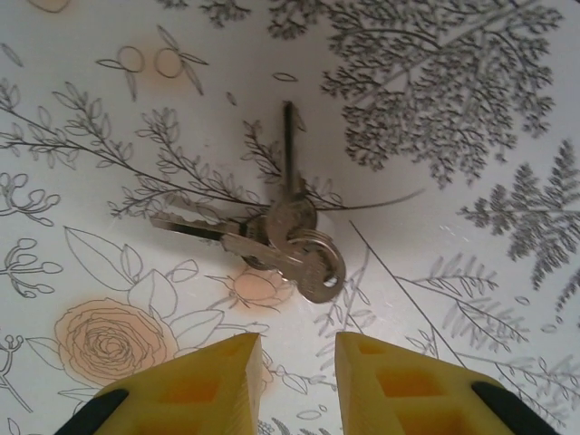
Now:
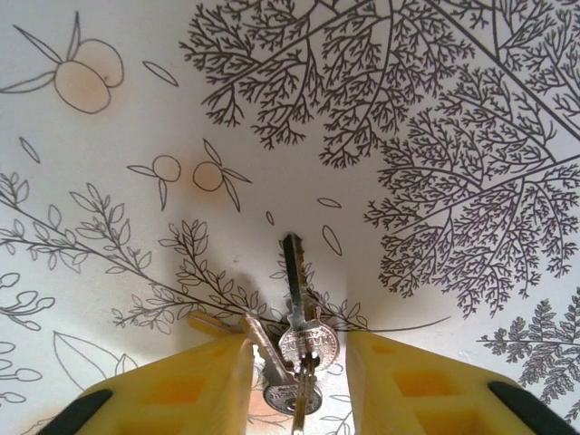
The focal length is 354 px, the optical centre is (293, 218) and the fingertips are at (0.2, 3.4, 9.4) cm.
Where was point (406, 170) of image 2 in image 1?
[356, 35]
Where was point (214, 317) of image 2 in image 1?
[196, 204]
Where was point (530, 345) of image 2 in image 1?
[515, 215]
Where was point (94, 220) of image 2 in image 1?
[78, 117]
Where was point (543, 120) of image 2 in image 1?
out of view
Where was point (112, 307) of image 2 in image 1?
[108, 200]
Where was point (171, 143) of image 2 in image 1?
[130, 33]
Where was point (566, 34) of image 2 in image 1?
out of view
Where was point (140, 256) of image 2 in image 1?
[122, 148]
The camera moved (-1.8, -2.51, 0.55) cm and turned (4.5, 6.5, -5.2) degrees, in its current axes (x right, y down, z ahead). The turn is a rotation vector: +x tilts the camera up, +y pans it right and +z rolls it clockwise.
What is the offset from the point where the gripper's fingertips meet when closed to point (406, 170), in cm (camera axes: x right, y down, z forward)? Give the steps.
In image 1: (356, 35)
Lens distortion: small
With the camera's turn undone = (356, 35) rotated by (-4.5, -6.5, 5.2) degrees = (328, 76)
Disparity in y = 76 - 170 = -94 px
Pixels from centre = 76 - 218 = -142 px
Depth = (focal length × move down - pixels from centre × move ahead) / disparity = (354 × (-2.51) - (-142) × 0.55) / (-94) = (-888.54 - (-78.1)) / (-94) = -810.44 / (-94) = 8.6 cm
Right of the camera = (x - centre x) × depth / focal length = (406 - 293) × 8.6 / 354 = 2.7 cm
Down from the camera = (y - centre y) × depth / focal length = (170 - 218) × 8.6 / 354 = -1.2 cm
From the fingertips = (right, down, depth) - fingertips = (2.7, -1.2, 8.6) - (0.2, 3.4, 9.4) = (2.5, -4.6, -0.8) cm
Between the fingers? no
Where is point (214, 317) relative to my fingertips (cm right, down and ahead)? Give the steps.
In image 1: (196, 204)
Lens distortion: small
With the camera's turn undone = (196, 204) rotated by (-4.5, -6.5, 5.2) degrees = (152, 221)
Disparity in y = 221 - 317 = -96 px
Pixels from centre = 221 - 218 = 3 px
Depth = (focal length × move down - pixels from centre × move ahead) / disparity = (354 × (-2.51) - 3 × 0.55) / (-96) = (-888.54 - 1.65) / (-96) = -890.19 / (-96) = 9.3 cm
Right of the camera = (x - centre x) × depth / focal length = (214 - 293) × 9.3 / 354 = -2.1 cm
Down from the camera = (y - centre y) × depth / focal length = (317 - 218) × 9.3 / 354 = 2.6 cm
From the fingertips = (right, down, depth) - fingertips = (-2.1, 2.6, 9.3) - (0.2, 3.4, 9.4) = (-2.3, -0.8, -0.1) cm
Between the fingers? maybe
